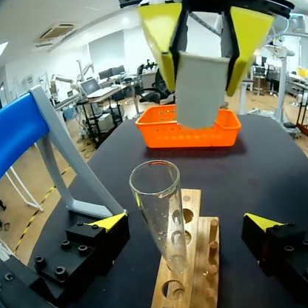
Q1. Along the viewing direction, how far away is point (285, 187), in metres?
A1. It's about 0.247 metres away.

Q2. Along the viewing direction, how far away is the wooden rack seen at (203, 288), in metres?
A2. It's about 0.139 metres away.

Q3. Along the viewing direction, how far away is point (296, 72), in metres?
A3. It's about 2.696 metres away.

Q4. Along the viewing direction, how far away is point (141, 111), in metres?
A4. It's about 3.184 metres away.

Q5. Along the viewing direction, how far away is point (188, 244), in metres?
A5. It's about 0.145 metres away.

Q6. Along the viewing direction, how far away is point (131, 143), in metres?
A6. It's about 0.529 metres away.

